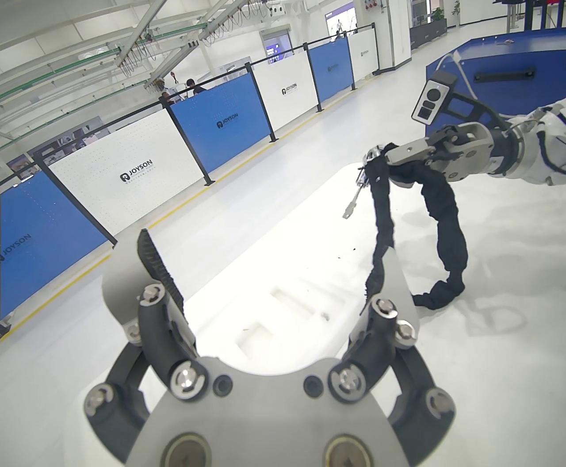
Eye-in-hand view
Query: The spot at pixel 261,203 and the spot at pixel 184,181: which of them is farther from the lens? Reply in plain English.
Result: Of the spot at pixel 261,203 and the spot at pixel 184,181, the one with the larger depth is the spot at pixel 184,181.
